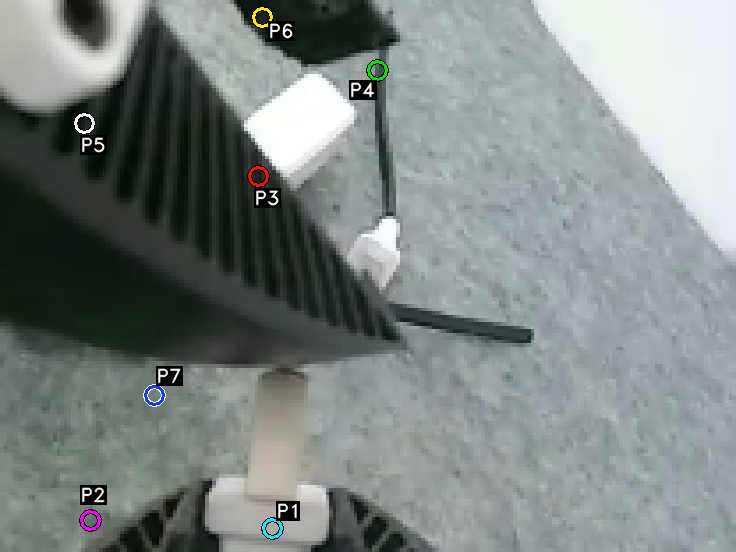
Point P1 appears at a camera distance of 102 mm.
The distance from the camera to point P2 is 194 mm.
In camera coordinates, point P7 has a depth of 221 mm.
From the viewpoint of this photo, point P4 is 366 mm away.
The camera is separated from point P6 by 118 mm.
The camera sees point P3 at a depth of 83 mm.
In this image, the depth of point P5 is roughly 62 mm.
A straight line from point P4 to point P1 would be 286 mm long.
